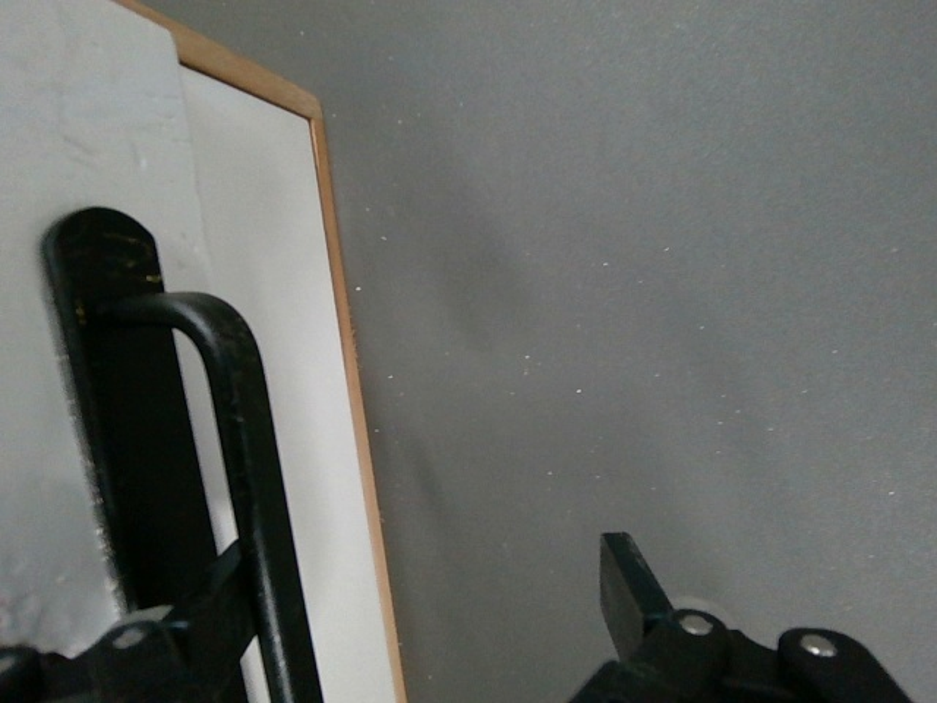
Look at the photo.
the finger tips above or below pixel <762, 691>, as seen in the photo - Above
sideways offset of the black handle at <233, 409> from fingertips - Left: 0.040 m
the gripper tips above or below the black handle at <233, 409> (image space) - Below
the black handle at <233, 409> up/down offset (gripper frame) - Up: 0.055 m
